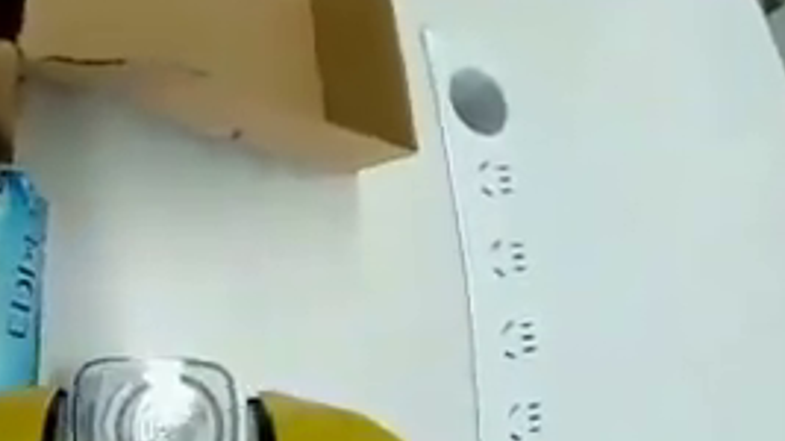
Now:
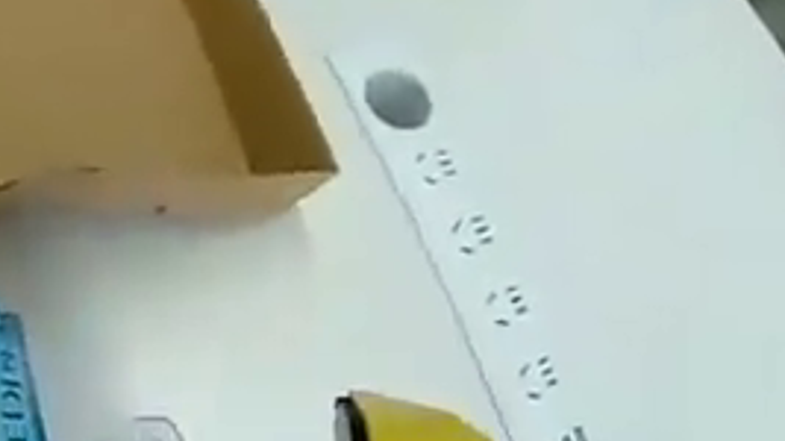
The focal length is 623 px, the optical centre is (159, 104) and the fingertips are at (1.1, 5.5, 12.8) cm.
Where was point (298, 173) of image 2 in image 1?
[375, 140]
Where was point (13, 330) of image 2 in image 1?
[41, 215]
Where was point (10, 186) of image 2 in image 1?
[110, 64]
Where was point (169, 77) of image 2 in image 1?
[268, 4]
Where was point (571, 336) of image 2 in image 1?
[567, 388]
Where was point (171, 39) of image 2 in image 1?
out of view
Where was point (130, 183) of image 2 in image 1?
[215, 98]
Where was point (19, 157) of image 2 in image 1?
[115, 37]
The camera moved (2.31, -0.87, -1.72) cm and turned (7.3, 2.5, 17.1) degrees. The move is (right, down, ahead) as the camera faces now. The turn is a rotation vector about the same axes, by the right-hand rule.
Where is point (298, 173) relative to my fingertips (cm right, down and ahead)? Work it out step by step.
Same point in image 1: (375, 140)
Lens distortion: too large to triangulate
Depth ≈ 23.4 cm
Right of the camera = (x − centre x) × depth ÷ focal length = (298 − 159) × 23.4 ÷ 623 = 5.2 cm
Down from the camera = (y − centre y) × depth ÷ focal length = (173 − 104) × 23.4 ÷ 623 = 2.6 cm
From the fingertips = (right, down, depth) − fingertips = (5.2, 2.6, 23.4) − (1.1, 5.5, 12.8) = (4.1, -2.9, 10.6) cm
Between the fingers? no
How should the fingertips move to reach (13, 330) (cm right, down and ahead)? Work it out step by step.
Same point in image 1: (41, 215)
Lens distortion: too large to triangulate
Depth ≈ 21.8 cm
Right of the camera ≈ -5.5 cm
Down from the camera ≈ 8.5 cm
From the fingertips = (right, down, depth) − fingertips = (-5.5, 8.5, 21.8) − (1.1, 5.5, 12.8) = (-6.6, 3.0, 9.0) cm
Between the fingers? no
